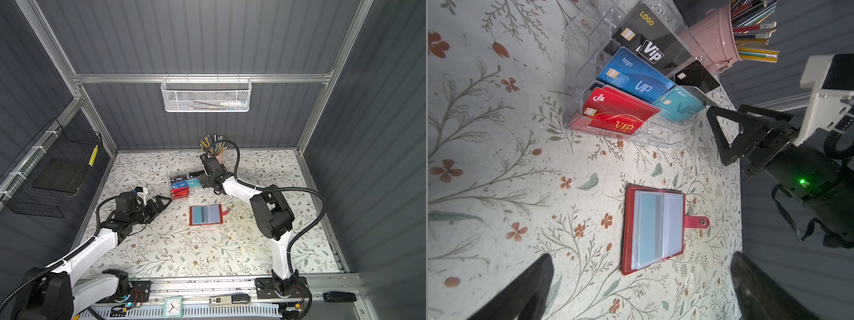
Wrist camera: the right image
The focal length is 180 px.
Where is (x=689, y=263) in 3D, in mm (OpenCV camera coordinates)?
(98, 197, 363)

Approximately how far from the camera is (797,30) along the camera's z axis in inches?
18.38

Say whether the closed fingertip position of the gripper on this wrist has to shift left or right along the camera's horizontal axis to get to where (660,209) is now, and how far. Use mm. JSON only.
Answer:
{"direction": "right", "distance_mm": 31}

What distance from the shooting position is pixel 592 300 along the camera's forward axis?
0.639 feet

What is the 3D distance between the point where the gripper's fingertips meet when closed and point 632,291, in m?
0.185

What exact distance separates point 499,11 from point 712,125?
0.831ft

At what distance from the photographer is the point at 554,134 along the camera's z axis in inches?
6.96

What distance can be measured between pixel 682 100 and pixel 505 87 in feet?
0.648

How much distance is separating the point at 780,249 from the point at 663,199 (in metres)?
0.626

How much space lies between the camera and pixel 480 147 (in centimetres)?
13.4

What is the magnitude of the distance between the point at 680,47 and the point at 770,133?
13.8 centimetres

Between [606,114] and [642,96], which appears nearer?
[606,114]

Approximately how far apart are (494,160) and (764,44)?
36.5 centimetres

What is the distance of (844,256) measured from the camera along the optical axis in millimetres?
546

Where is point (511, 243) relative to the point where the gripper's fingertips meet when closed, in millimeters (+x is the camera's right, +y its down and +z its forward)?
(-104, 12, 50)

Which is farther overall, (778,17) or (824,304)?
(824,304)

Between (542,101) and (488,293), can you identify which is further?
(542,101)

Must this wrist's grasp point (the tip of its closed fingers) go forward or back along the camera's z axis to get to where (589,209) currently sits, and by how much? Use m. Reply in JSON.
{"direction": "forward", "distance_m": 0.106}

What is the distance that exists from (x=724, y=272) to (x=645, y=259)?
382mm

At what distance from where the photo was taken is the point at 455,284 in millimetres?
120

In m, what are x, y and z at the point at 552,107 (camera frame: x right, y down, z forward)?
(-0.087, -0.048, 0.177)

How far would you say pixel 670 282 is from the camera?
12.11 inches

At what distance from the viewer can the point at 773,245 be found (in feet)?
2.154

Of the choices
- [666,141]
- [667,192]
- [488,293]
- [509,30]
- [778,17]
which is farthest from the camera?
[778,17]

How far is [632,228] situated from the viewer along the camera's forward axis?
0.238 metres

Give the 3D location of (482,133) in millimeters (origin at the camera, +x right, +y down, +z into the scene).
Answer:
(-120, -19, 136)

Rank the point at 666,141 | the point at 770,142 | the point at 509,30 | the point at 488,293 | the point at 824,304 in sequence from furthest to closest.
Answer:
the point at 824,304, the point at 666,141, the point at 770,142, the point at 509,30, the point at 488,293
